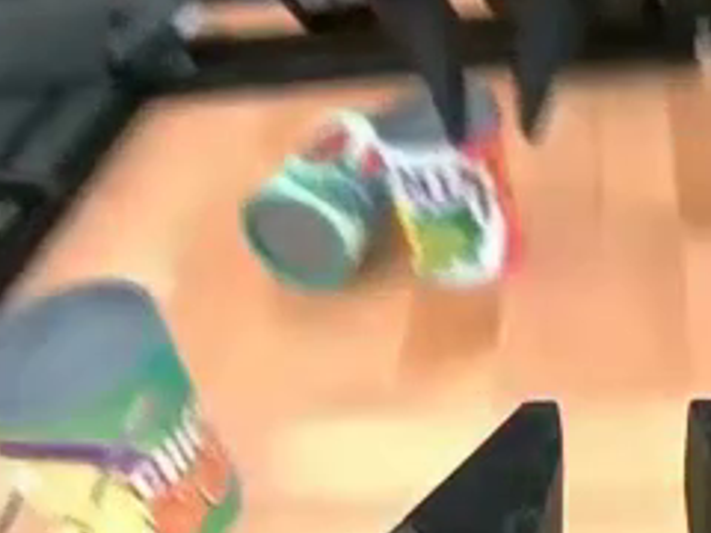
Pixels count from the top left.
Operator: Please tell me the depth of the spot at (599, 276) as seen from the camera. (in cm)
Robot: Somewhere near 48.3 centimeters.
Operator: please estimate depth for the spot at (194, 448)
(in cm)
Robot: About 33.2 centimeters.
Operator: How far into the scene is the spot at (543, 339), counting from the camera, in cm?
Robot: Its depth is about 45.6 centimeters.
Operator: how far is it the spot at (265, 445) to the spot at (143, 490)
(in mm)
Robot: About 72 millimeters.
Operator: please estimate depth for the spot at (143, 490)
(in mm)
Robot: 319 millimeters or so.
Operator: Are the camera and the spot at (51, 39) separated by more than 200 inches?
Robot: No
